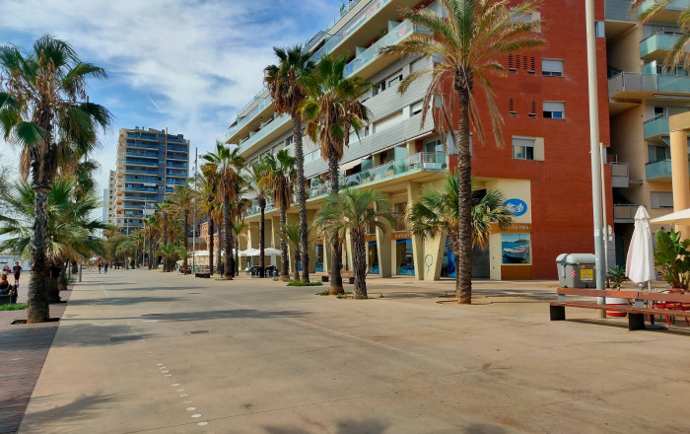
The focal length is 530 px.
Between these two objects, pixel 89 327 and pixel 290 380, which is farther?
pixel 89 327

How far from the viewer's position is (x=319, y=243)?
52969 mm

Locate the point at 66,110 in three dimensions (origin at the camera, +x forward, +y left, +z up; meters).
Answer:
(14.02, 7.42, 2.82)

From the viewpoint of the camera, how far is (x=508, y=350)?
8555 mm

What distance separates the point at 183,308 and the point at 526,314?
10.5 meters

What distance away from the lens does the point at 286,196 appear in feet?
120

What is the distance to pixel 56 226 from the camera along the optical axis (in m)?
17.5

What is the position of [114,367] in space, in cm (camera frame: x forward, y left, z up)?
(768, 336, -219)

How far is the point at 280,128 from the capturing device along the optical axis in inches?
2131

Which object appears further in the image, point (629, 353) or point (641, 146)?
point (641, 146)

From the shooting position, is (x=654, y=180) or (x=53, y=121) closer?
(x=53, y=121)

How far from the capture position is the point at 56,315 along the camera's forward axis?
15.5 m

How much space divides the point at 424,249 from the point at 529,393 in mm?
27615

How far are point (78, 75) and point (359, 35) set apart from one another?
2958 centimetres

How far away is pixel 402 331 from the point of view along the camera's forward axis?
10.9m

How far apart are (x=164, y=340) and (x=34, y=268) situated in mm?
5325

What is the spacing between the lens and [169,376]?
23.0 feet

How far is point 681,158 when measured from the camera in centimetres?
2116

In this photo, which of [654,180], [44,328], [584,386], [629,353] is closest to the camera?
[584,386]

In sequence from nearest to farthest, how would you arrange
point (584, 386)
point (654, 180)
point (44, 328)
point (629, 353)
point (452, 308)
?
point (584, 386)
point (629, 353)
point (44, 328)
point (452, 308)
point (654, 180)

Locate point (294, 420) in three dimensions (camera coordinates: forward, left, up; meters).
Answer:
(5.04, 0.49, -1.95)

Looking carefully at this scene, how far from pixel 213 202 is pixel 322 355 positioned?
4278 cm

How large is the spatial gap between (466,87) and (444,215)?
479 centimetres
